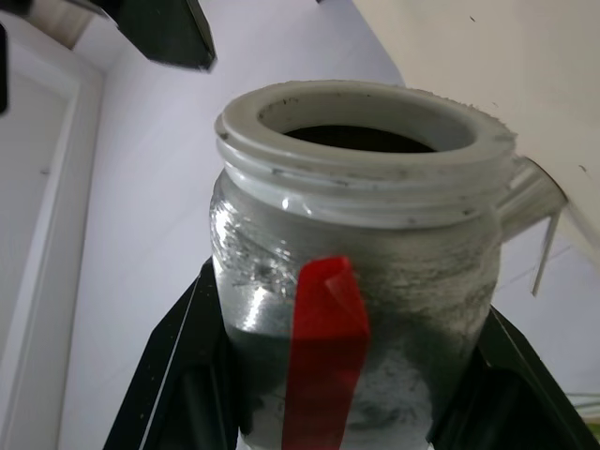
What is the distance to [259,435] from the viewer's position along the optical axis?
0.069 metres

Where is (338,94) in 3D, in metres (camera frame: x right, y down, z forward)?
(0.007, -0.024, 0.067)

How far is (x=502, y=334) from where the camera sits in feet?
0.219

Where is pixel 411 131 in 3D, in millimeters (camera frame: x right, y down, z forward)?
(21, -18, 69)

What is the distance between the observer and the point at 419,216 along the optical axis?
2.13 inches

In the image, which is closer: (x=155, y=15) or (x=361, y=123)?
(x=361, y=123)

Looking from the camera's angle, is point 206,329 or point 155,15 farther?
point 155,15

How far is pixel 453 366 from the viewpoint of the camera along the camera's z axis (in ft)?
0.198

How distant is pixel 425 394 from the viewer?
0.199ft

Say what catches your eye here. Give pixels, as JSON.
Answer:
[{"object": "glass", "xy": [329, 347]}]

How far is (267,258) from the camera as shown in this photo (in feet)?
0.185

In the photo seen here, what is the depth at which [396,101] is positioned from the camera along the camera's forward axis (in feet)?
0.220

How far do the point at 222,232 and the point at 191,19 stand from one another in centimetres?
10.6

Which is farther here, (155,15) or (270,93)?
(155,15)

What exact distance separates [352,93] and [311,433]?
6.0 centimetres

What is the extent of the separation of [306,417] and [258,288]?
2.3cm

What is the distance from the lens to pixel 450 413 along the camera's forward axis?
6.7 cm

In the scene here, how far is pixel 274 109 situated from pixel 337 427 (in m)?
0.055
